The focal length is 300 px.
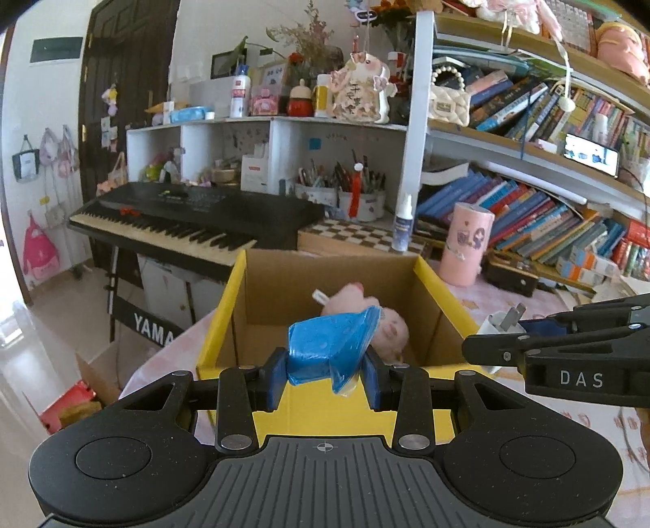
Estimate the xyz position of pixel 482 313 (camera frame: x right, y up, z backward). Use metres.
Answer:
(0.287, -0.062, -0.504)

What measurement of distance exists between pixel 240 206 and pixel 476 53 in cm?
72.1

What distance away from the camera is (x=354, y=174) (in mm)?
724

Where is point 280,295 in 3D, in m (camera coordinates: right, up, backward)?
(-0.061, -0.021, -0.400)

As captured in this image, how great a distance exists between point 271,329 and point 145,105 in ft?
5.095

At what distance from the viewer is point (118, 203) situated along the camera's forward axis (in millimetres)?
871

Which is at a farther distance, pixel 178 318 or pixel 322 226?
pixel 178 318

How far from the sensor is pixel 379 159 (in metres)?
0.928

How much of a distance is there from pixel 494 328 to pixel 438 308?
17.3cm

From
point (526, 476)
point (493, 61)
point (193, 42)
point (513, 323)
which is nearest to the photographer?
point (526, 476)

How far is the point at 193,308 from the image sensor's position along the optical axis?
122.1cm

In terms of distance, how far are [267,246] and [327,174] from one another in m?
0.487

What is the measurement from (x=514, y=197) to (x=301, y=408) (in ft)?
2.396

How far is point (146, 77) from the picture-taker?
1.137 m

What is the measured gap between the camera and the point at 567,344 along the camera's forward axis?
0.324 ft

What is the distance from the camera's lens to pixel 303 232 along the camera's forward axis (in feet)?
2.179

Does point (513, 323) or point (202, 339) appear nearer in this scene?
point (513, 323)

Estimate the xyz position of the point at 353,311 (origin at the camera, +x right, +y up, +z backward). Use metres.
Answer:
(0.031, -0.037, -0.354)

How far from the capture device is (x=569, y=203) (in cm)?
58.6

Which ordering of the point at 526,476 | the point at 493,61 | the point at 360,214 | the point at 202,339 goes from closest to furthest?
the point at 526,476
the point at 202,339
the point at 493,61
the point at 360,214

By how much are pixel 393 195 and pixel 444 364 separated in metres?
0.740

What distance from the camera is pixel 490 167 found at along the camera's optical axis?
61.2cm

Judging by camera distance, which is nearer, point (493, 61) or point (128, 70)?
point (493, 61)
